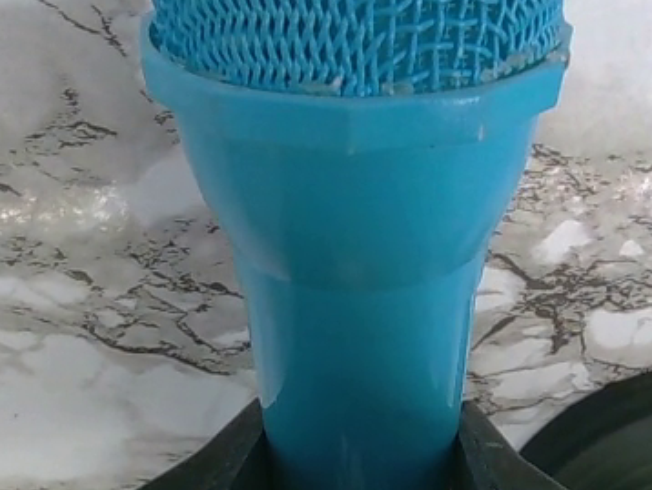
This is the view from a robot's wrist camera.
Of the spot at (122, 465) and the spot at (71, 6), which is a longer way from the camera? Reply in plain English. Looks like the spot at (122, 465).
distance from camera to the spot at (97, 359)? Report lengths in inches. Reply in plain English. 7.3 inches, roughly.
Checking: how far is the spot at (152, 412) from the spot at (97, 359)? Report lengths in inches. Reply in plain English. About 0.9 inches, straight-line.
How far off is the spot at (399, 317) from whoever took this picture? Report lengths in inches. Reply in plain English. Roughly 3.8 inches from the viewpoint.
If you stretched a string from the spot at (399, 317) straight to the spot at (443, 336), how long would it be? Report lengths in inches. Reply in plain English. About 0.4 inches.
